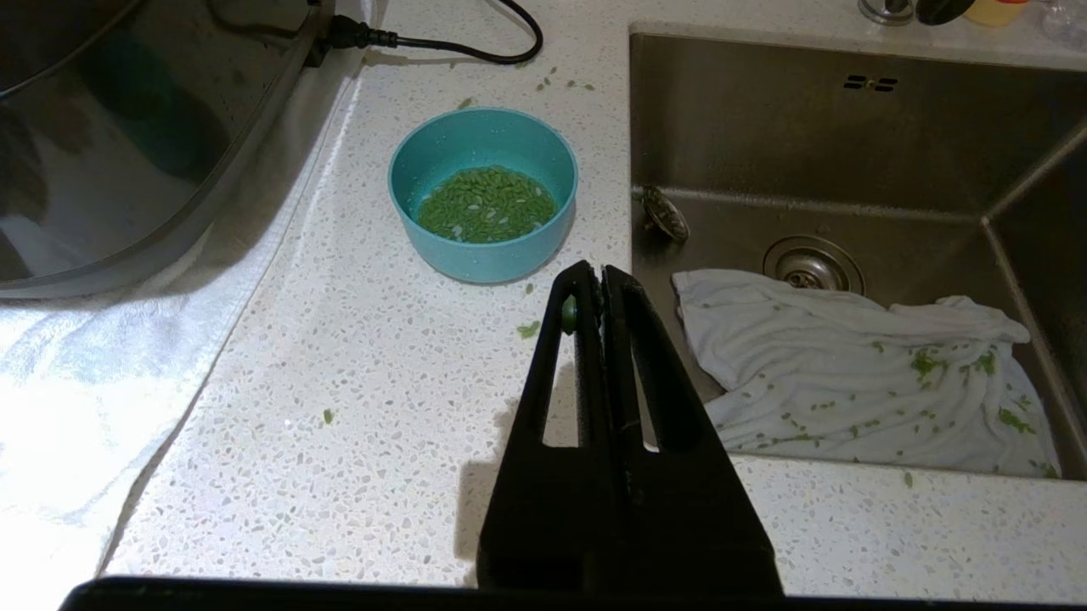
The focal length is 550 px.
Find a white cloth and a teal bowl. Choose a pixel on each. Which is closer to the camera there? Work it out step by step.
White cloth: at (858, 373), depth: about 49.5 cm
Teal bowl: at (485, 192), depth: about 34.5 cm
Compare the depths: 34.5 < 49.5
Answer: teal bowl
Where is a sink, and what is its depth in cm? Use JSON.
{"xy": [849, 126], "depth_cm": 53.0}
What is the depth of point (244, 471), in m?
0.26
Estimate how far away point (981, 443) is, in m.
0.48
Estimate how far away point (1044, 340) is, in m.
0.54
